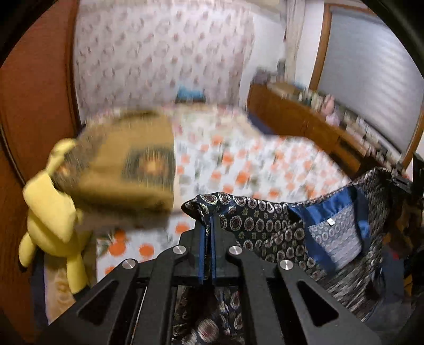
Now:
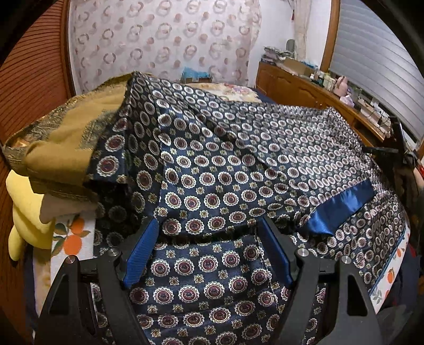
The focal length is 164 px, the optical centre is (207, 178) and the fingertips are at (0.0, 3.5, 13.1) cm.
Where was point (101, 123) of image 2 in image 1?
[133, 159]
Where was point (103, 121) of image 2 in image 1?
[135, 158]
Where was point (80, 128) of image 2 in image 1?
[117, 162]
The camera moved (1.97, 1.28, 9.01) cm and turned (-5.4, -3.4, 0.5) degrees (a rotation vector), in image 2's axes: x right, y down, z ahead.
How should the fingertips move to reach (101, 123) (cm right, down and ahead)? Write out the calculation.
Same point in image 1: (133, 159)
Lens distortion: too large to triangulate
Estimated depth: about 14.8 cm
Right of the camera: about -12.0 cm
Down from the camera: about -6.3 cm
From the fingertips = (right, down, depth) - fingertips = (-12.0, -6.3, 14.8) - (0.0, 3.5, 13.1) = (-12.0, -9.8, 1.7) cm
Is that point where the fingertips would close? no
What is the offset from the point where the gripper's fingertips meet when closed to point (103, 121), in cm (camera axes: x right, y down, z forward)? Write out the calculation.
Same point in image 1: (135, 158)
Lens distortion: too large to triangulate
Estimated depth: about 15.2 cm
Right of the camera: about -11.9 cm
Down from the camera: about -6.6 cm
From the fingertips = (right, down, depth) - fingertips = (-11.9, -6.6, 15.2) - (0.0, 3.5, 13.1) = (-11.9, -10.1, 2.1) cm
Is that point where the fingertips would close? no
